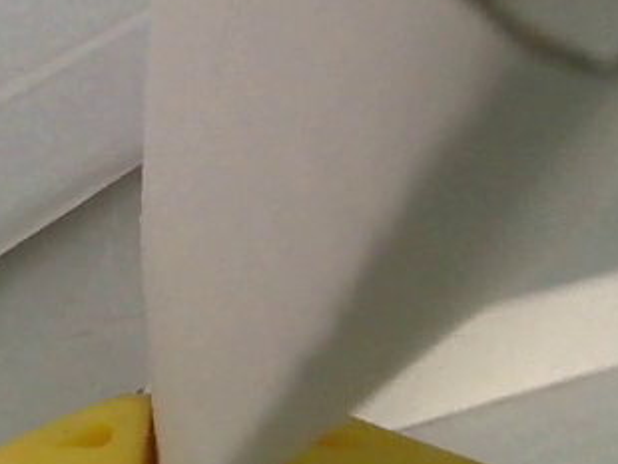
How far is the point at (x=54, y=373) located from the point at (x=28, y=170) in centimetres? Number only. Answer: 3.6
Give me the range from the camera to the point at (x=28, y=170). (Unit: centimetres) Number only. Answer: 12.9
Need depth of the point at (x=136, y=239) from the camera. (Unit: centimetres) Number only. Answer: 14.7
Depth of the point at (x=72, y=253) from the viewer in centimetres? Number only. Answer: 14.2
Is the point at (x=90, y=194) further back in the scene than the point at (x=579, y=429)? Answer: No
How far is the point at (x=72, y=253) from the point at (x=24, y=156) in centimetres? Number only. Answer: 2.2
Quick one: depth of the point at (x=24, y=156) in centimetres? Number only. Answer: 12.9
